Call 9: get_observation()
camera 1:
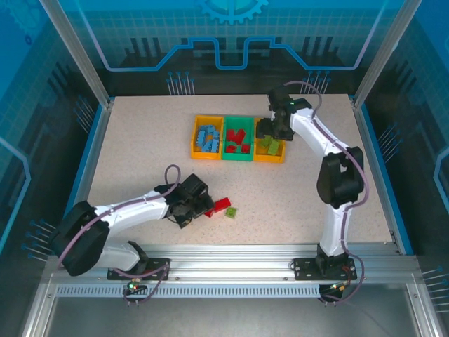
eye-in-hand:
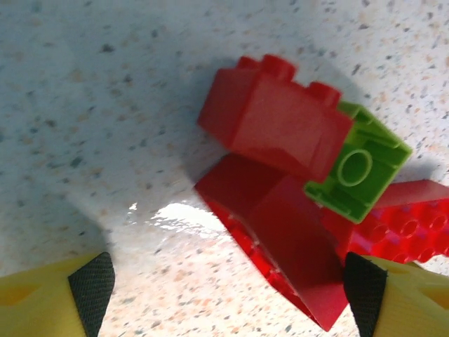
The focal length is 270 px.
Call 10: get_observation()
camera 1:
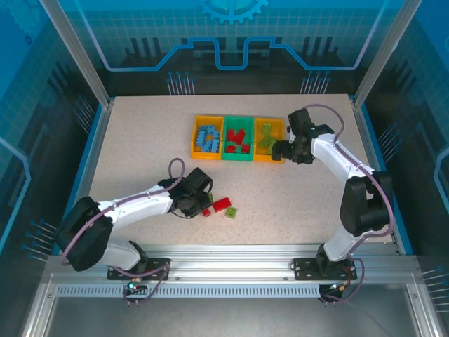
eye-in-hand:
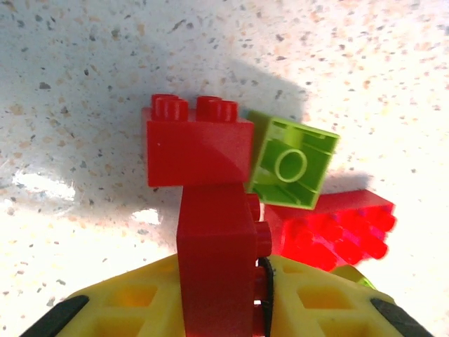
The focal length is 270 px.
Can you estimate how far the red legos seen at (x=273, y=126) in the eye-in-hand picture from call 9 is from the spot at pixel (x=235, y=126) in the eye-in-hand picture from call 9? approx. 1.0 cm
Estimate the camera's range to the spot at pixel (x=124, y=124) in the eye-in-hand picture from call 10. approx. 10.0 cm
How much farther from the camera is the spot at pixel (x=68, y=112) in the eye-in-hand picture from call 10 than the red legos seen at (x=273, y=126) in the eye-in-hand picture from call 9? 2.8 cm
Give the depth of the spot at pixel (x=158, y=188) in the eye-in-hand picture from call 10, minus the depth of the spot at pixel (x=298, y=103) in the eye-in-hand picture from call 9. 4.8 cm
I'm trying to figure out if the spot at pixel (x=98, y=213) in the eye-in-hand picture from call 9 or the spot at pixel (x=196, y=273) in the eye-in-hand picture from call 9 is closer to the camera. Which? the spot at pixel (x=98, y=213) in the eye-in-hand picture from call 9
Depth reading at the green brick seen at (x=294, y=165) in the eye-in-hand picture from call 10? approx. 10.7 cm
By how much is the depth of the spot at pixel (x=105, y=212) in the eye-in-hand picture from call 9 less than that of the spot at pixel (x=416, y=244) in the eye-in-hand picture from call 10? 9.3 cm
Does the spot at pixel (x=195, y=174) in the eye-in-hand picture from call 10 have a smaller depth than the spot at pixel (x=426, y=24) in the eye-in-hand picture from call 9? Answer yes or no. yes
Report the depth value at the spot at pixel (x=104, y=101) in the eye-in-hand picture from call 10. approx. 9.5 cm
